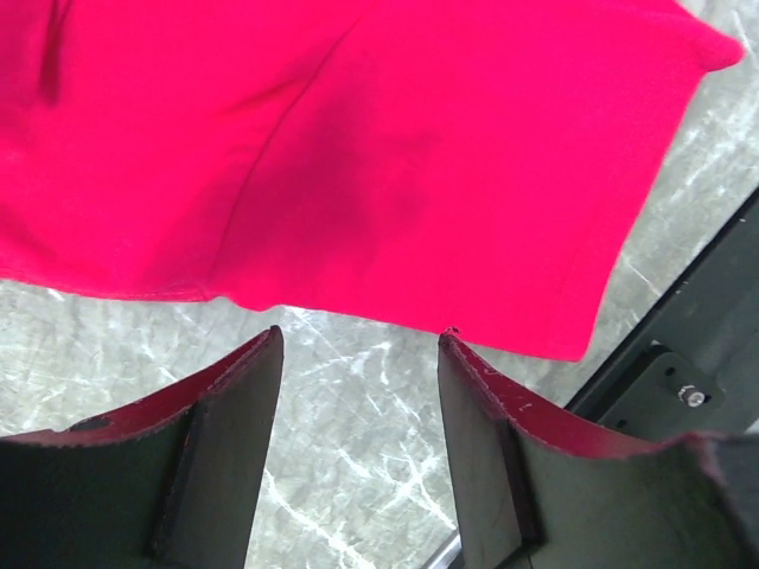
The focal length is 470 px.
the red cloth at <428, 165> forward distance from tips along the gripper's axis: 0.083 meters
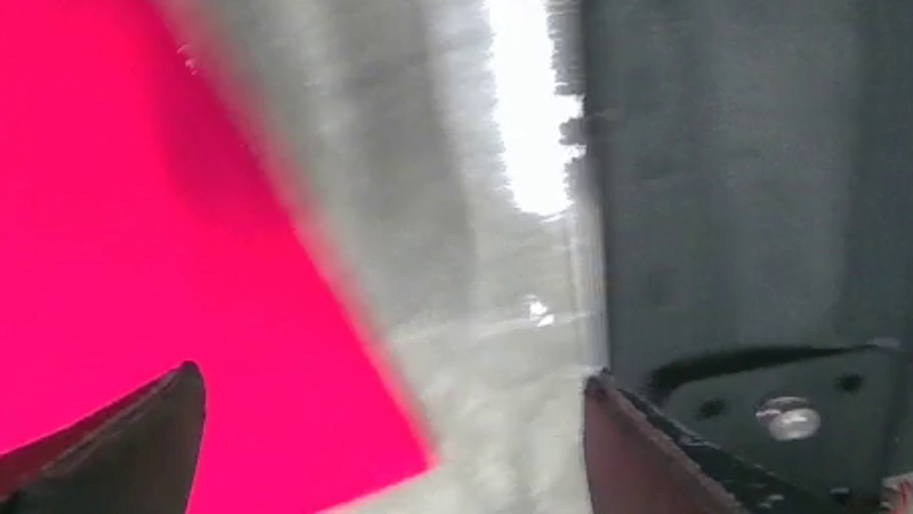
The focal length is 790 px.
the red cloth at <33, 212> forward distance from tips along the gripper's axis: 0.056 meters
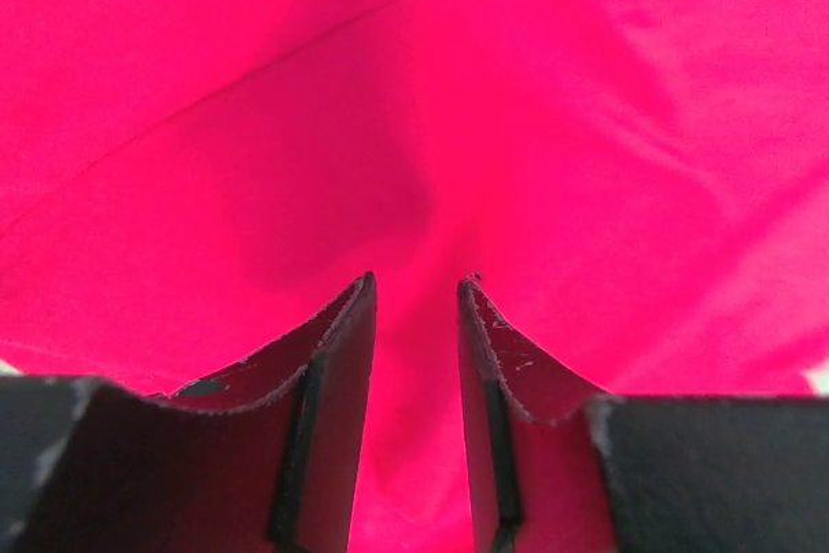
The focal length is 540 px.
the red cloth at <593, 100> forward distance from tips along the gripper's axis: 0.067 meters
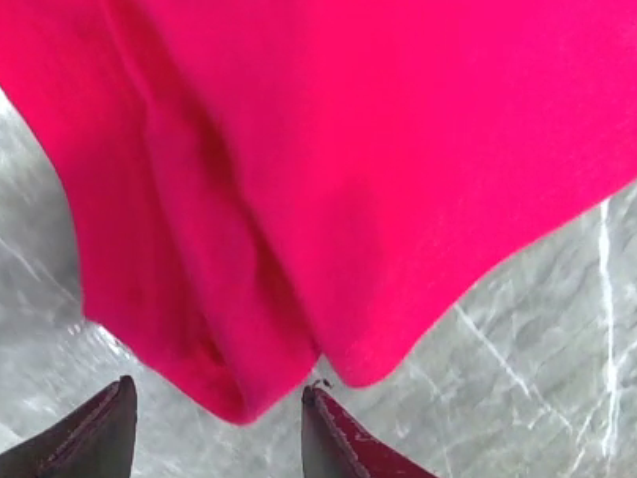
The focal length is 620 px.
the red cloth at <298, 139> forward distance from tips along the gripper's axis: 0.054 meters
